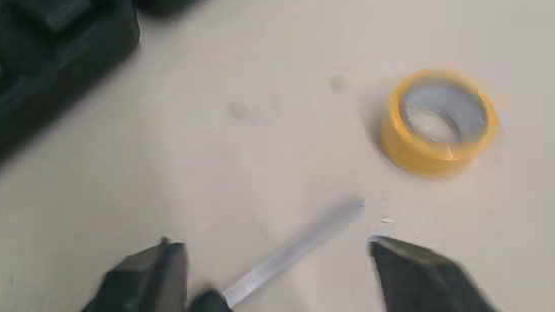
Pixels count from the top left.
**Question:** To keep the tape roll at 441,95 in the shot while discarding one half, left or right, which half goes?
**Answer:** Left.

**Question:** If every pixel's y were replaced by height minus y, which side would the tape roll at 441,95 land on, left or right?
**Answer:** Right.

